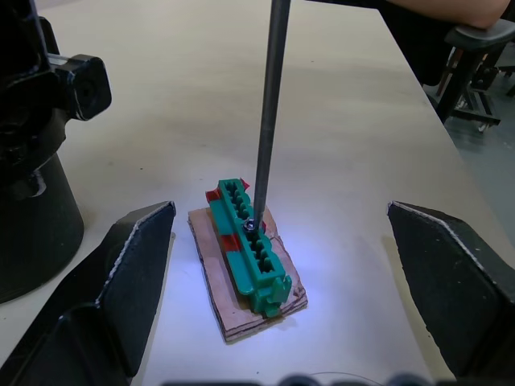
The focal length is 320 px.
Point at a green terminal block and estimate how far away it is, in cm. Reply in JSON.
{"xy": [261, 279], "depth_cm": 8.7}
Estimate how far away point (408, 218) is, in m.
0.090
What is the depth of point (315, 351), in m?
0.086
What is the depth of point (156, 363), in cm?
8.1
